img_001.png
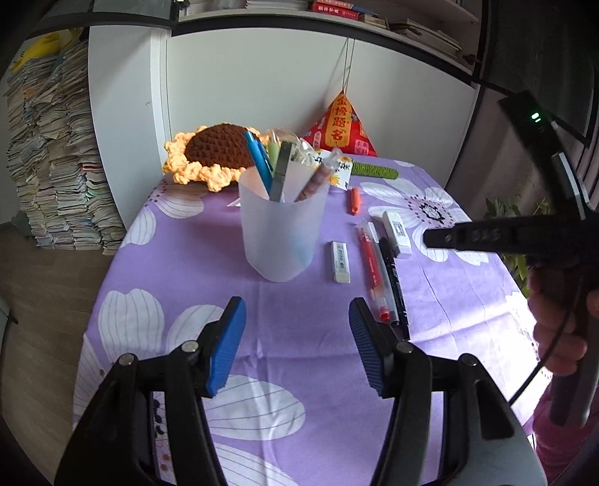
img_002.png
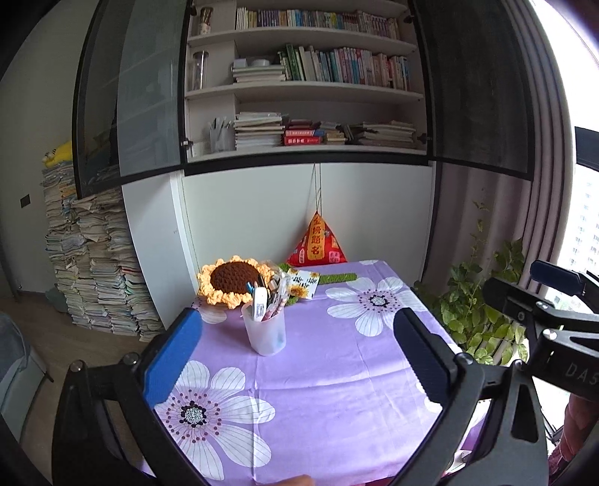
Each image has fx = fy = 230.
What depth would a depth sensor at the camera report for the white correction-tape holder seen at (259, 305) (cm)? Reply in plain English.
The camera is 39.2 centimetres from the white correction-tape holder seen at (259, 305).
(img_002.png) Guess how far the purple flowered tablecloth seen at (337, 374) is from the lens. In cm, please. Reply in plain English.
I'd estimate 35.5 centimetres.
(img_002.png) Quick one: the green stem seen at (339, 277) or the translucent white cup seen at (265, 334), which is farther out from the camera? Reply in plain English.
The green stem is more distant.
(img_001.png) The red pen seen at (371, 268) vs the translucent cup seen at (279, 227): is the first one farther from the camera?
Yes.
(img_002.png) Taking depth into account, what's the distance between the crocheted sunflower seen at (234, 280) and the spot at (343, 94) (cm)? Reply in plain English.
Just about 89.2 centimetres.
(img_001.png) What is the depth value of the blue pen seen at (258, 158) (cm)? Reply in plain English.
I'd say 18.8 centimetres.
